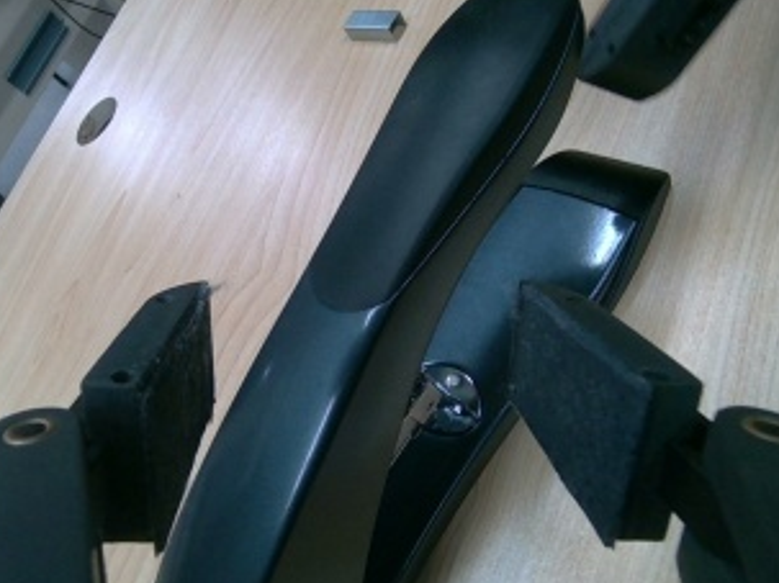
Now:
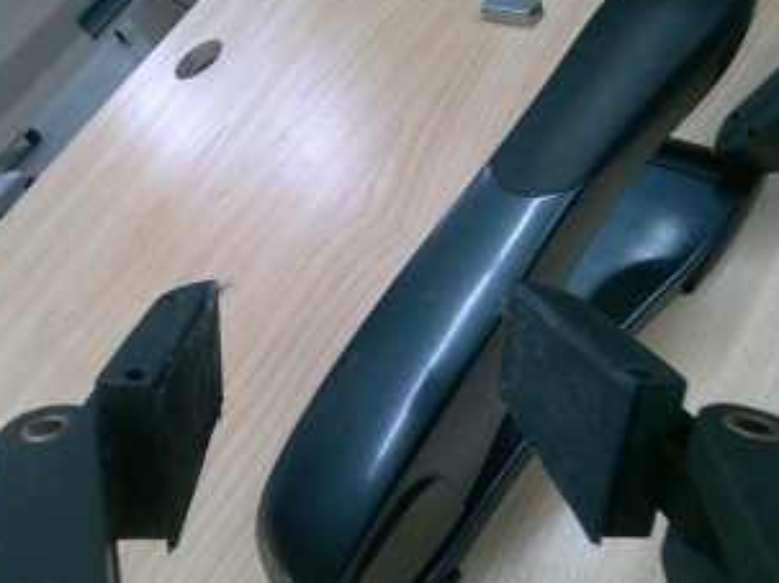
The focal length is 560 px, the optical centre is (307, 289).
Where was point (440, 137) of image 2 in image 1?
[321, 176]
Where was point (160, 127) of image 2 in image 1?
[67, 200]
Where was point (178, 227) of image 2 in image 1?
[91, 309]
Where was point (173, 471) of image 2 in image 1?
on the gripper
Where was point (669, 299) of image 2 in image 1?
hidden
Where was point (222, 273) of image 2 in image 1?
hidden
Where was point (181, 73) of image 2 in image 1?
[83, 137]
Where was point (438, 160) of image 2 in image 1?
[321, 203]
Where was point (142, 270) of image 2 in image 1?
[62, 361]
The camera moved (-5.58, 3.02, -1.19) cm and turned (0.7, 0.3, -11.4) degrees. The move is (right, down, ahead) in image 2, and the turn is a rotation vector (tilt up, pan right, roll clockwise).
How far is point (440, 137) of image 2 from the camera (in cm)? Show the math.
Same point in image 1: (321, 176)
Lens distortion: small
Without the rotation = (321, 176) rotated by (-0.7, -0.3, 11.4) degrees = (339, 188)
Parallax in x = 339 - 440 = -101 px
Pixels from centre = 339 - 307 = 32 px
Depth = (focal length · move right - pixels from centre · move ahead) / parallax = (560 · (-5.58) - 32 · (-1.19)) / (-101) = (-3124.8 - (-38.08)) / (-101) = -3086.72 / (-101) = 30.6 cm
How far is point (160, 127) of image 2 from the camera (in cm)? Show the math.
Same point in image 1: (67, 200)
Lens distortion: small
Without the rotation = (67, 200) rotated by (-0.7, -0.3, 11.4) degrees = (86, 161)
Parallax in x = 86 - 160 = -74 px
Pixels from centre = 86 - 307 = -221 px
Depth = (focal length · move right - pixels from centre · move ahead) / parallax = (560 · (-5.58) - (-221) · (-1.19)) / (-74) = (-3124.8 - 262.99) / (-74) = -3387.79 / (-74) = 45.8 cm
